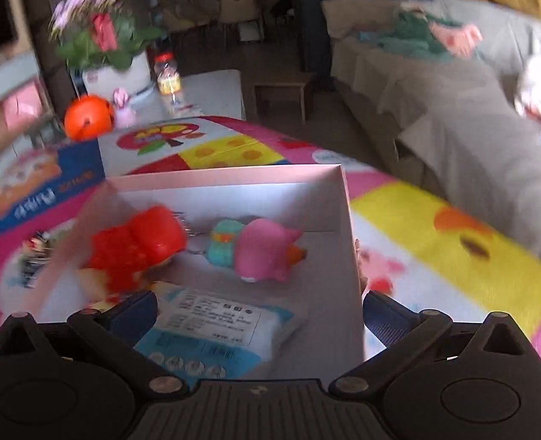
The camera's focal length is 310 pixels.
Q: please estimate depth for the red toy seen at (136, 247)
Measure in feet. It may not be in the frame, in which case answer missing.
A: approx. 0.7 feet
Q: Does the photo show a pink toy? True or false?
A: true
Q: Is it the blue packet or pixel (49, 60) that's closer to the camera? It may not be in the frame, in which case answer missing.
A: the blue packet
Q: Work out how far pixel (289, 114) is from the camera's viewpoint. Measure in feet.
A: approx. 5.5 feet
